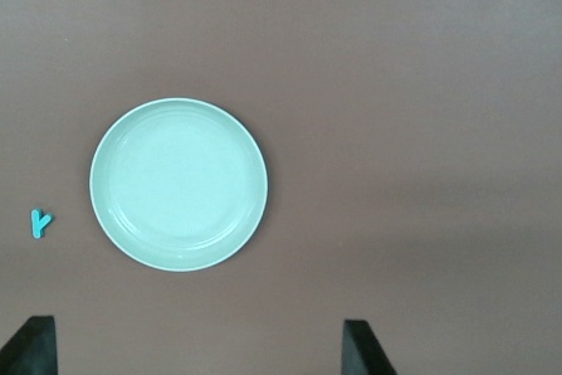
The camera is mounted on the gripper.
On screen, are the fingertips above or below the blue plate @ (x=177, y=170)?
In the photo, the fingertips are below the blue plate @ (x=177, y=170).

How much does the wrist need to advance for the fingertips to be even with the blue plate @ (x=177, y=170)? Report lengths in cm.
40.1 cm.

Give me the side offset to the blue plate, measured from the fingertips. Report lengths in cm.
5.2 cm to the left to line up with the blue plate.

